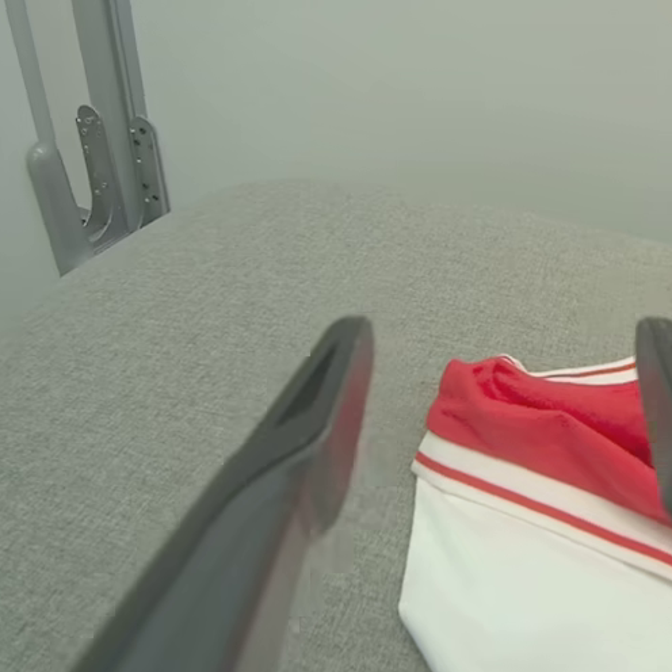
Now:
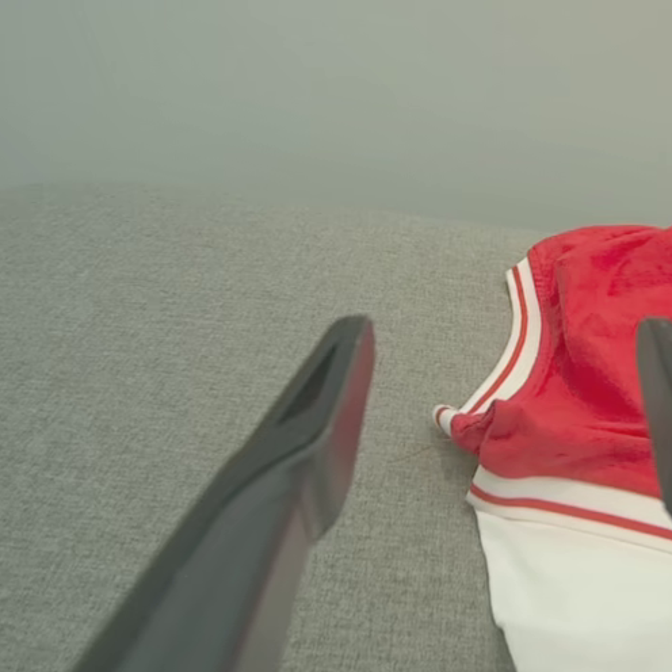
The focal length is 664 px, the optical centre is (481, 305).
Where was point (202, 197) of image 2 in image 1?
[442, 205]
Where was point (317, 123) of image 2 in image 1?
[533, 129]
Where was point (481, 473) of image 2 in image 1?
out of view
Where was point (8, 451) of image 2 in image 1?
hidden
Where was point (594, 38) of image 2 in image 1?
out of view
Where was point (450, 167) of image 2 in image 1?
[664, 182]
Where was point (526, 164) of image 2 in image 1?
out of view
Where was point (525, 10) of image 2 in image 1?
out of view
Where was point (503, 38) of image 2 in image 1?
out of view
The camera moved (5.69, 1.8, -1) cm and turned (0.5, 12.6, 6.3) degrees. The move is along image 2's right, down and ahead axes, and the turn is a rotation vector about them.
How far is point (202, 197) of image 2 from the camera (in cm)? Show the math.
In image 1: (442, 205)
Lens distortion: small
With the camera's turn undone = (442, 205) rotated by (-0.5, -12.6, -6.3) degrees = (280, 220)
Parallax in x = 280 − 202 = 78 px
Pixels from centre = 280 − 481 = -201 px
Depth = (focal length × move right − pixels from centre × move ahead) ÷ parallax = (664 × 5.69 − (-201) × (-1)) ÷ 78 = (3778.16 − 201) ÷ 78 = 3577.16 ÷ 78 = 45.9 cm
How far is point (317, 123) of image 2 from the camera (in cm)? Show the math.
In image 1: (533, 129)
Lens distortion: small
With the camera's turn undone = (533, 129) rotated by (-0.5, -12.6, -6.3) degrees = (367, 137)
Parallax in x = 367 − 317 = 50 px
Pixels from centre = 367 − 481 = -114 px
Depth = (focal length × move right − pixels from centre × move ahead) ÷ parallax = (664 × 5.69 − (-114) × (-1)) ÷ 50 = (3778.16 − 114) ÷ 50 = 3664.16 ÷ 50 = 73.3 cm
